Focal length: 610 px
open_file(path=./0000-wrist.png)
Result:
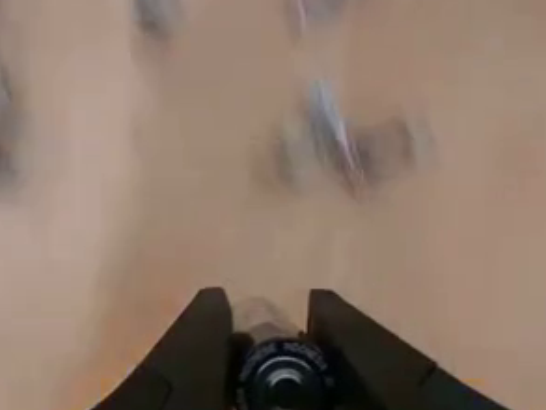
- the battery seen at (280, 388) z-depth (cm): 8
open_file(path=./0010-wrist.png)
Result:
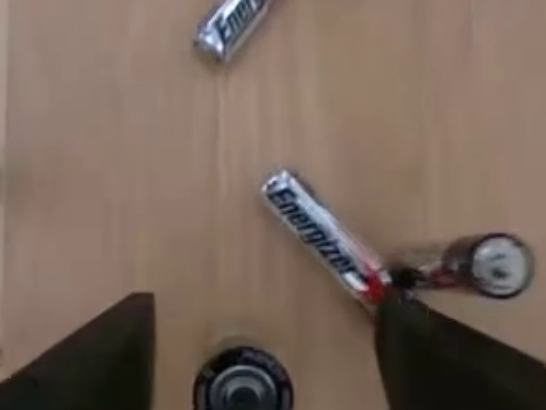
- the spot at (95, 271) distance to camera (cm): 14
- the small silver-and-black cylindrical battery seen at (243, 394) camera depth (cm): 12
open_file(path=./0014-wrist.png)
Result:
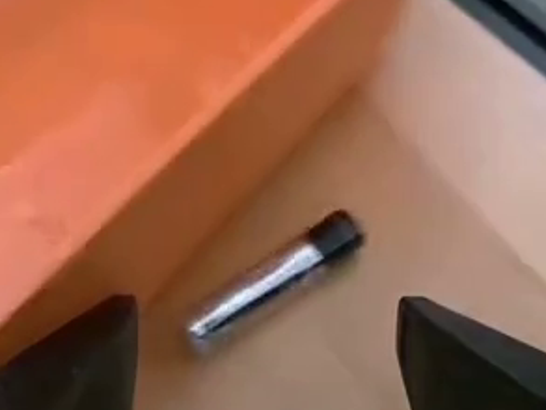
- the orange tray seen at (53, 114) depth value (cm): 18
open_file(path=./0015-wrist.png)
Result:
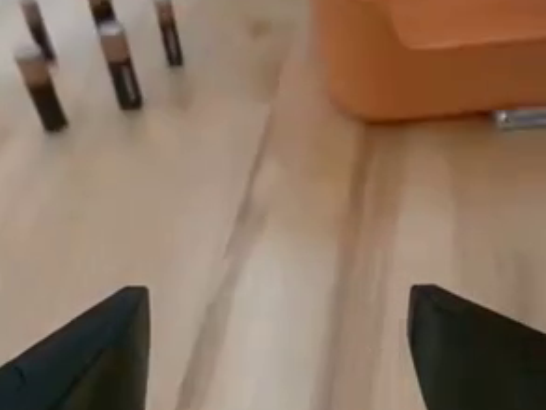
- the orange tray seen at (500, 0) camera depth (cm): 39
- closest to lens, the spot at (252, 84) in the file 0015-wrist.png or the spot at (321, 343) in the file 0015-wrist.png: spot at (321, 343) in the file 0015-wrist.png
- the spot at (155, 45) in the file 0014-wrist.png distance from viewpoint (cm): 19
